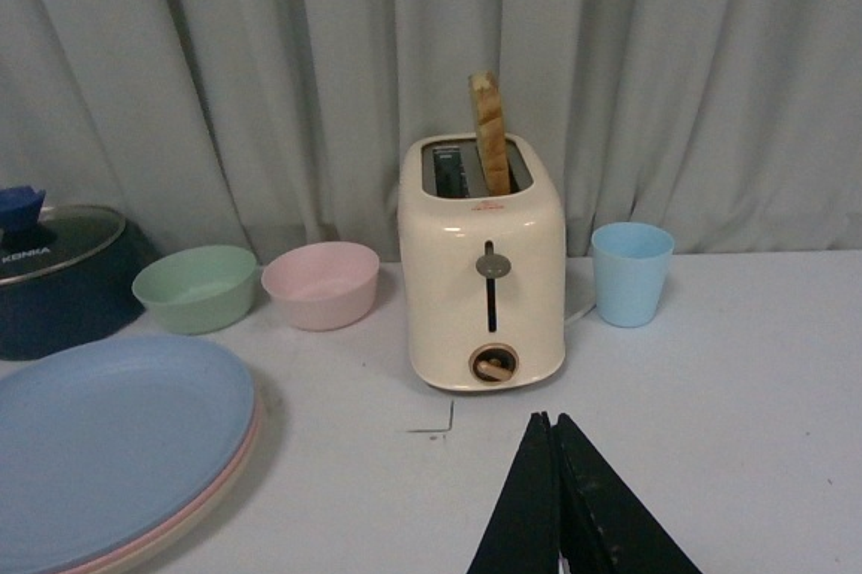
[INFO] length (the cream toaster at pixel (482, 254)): 19 cm.
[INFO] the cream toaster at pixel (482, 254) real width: 12 cm.
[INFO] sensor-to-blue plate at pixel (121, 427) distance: 47 cm.
